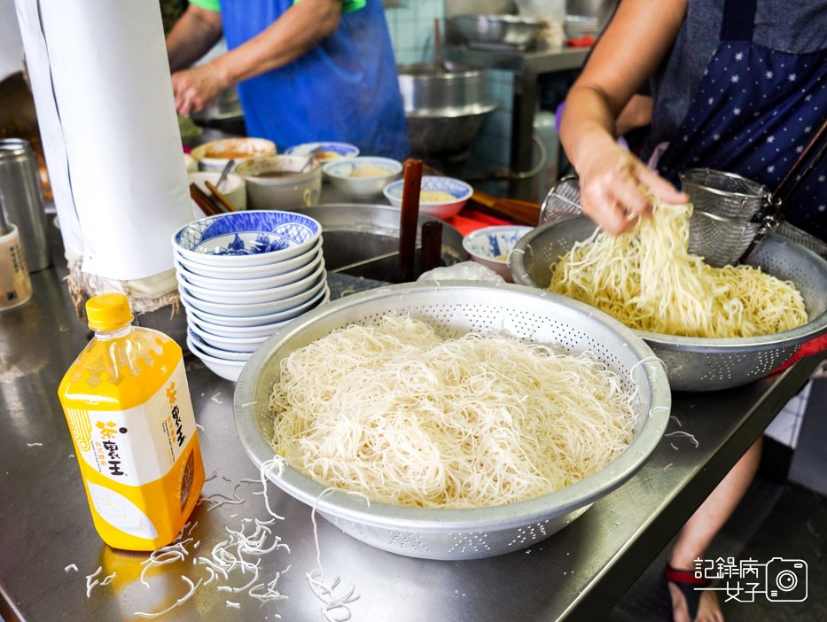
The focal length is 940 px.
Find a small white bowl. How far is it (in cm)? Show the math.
Position in the image: (246, 238)
Edge pixels: (172, 244), (321, 231)
Apparent size = sqrt((321 - 172)**2 + (244 - 231)**2) = 150 px
Physical size ~ 16.1 cm
Distance = focal length * physical size / apparent size = 940 * 16.1 / 150 = 100.9 cm
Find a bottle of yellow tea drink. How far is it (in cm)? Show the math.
Position in the image: (132, 428)
Edge pixels: (111, 293), (152, 548)
Apparent size = sqrt((152 - 111)**2 + (548 - 293)**2) = 258 px
Physical size ~ 20.9 cm
Distance = focal length * physical size / apparent size = 940 * 20.9 / 258 = 76.1 cm
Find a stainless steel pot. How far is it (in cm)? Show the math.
Position in the image: (443, 106)
Edge pixels: (445, 66), (445, 151)
Apparent size = 151 - 66 = 85 px
Physical size ~ 24.8 cm
Distance = focal length * physical size / apparent size = 940 * 24.8 / 85 = 274.3 cm
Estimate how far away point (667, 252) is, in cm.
104.3
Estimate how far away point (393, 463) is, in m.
0.77
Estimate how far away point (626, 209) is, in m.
0.97
